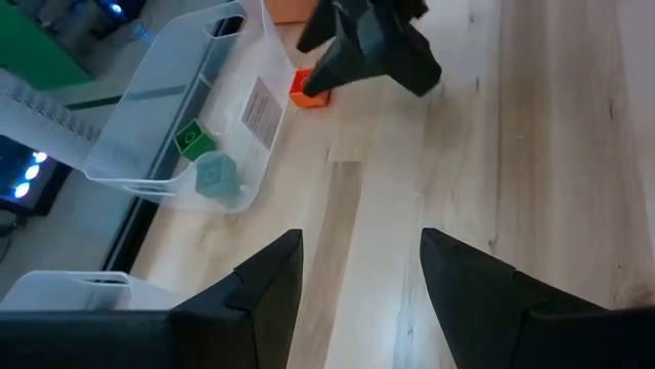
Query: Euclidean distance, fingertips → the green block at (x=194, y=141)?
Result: Approx. 27.9 cm.
